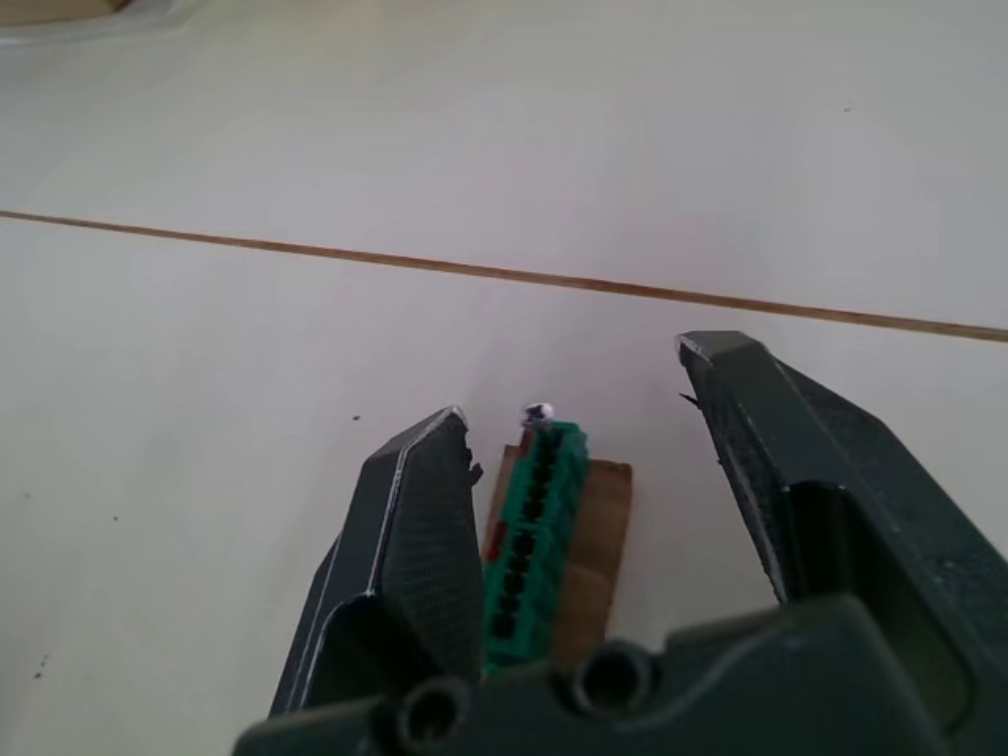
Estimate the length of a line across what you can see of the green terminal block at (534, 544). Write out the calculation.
Actual size: about 1.3 cm
Opposite edges: (495, 536), (566, 551)
Size in the image = sqrt((566 - 495)^2 + (551 - 536)^2) = 73 px
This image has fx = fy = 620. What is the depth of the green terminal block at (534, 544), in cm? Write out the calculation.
Depth = focal length * actual size / size in the image = 620 * 1.3 / 73 = 11.0 cm
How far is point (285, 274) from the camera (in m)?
0.191
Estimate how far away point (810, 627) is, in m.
0.056
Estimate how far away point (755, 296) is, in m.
0.139
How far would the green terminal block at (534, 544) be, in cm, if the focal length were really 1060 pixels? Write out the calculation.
Depth = focal length * actual size / size in the image = 1060 * 1.3 / 73 = 18.9 cm
